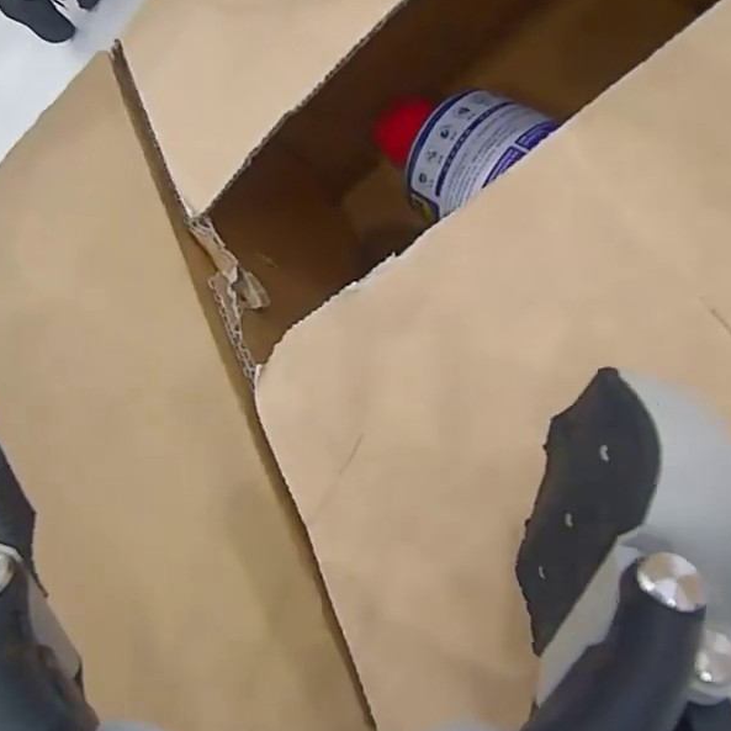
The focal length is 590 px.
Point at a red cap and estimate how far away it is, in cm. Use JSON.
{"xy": [387, 136], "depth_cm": 29.7}
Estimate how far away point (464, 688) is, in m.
0.132
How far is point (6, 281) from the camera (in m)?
0.272
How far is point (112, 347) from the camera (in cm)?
22.5
